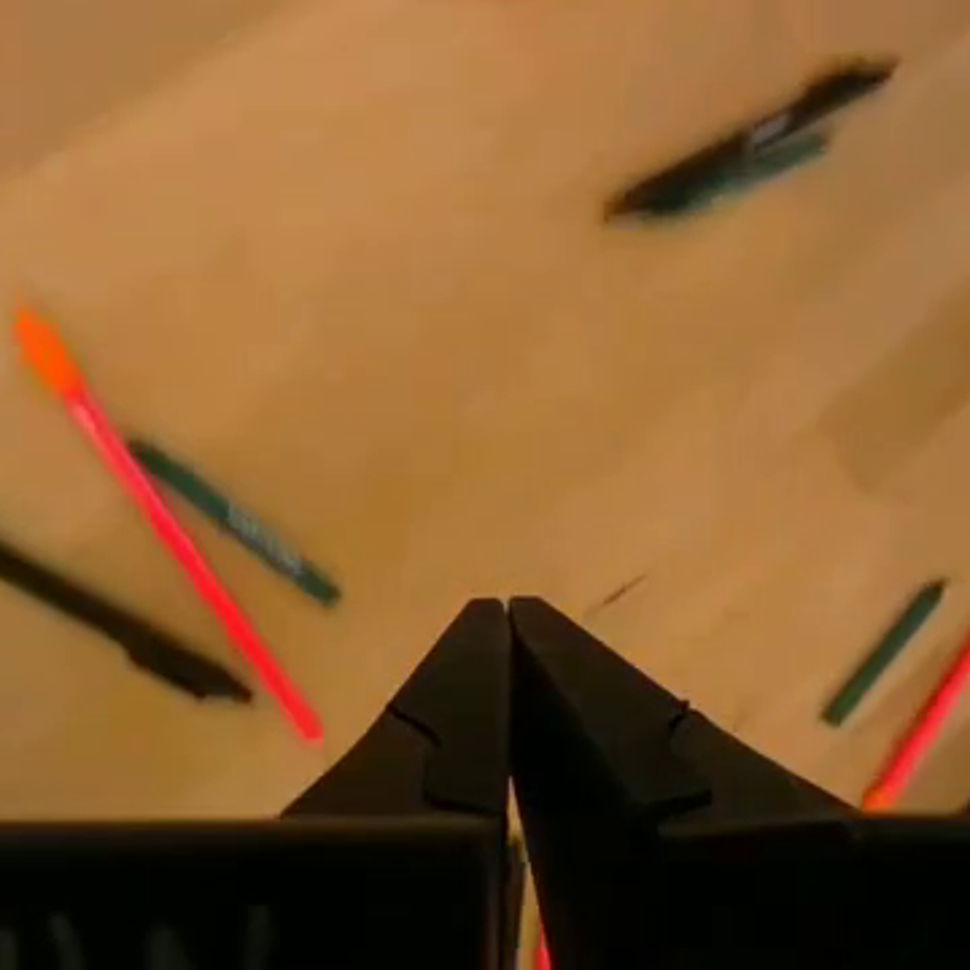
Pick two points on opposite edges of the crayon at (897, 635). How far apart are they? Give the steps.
Actual span: about 8.9 cm
Opposite edges: (828, 723), (942, 579)
Span in pixels = sqrt((942 - 828)^2 + (723 - 579)^2) = 184 px
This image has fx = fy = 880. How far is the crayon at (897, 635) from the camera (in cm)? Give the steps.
Distance from the camera = focal length * actual span / span in pixels = 880 * 8.9 / 184 = 42.6 cm
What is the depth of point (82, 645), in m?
0.284
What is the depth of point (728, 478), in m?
0.362
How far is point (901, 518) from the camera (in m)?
0.399
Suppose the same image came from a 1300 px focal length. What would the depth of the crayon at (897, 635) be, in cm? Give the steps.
Distance from the camera = focal length * actual span / span in pixels = 1300 * 8.9 / 184 = 62.9 cm
